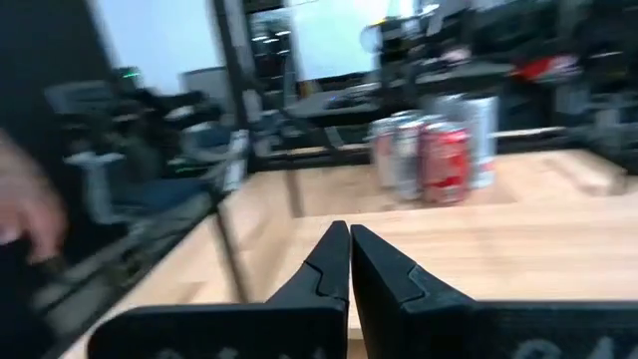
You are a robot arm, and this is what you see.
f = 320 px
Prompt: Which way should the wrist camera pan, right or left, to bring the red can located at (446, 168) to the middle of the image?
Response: right

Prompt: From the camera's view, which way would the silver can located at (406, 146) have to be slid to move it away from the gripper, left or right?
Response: right

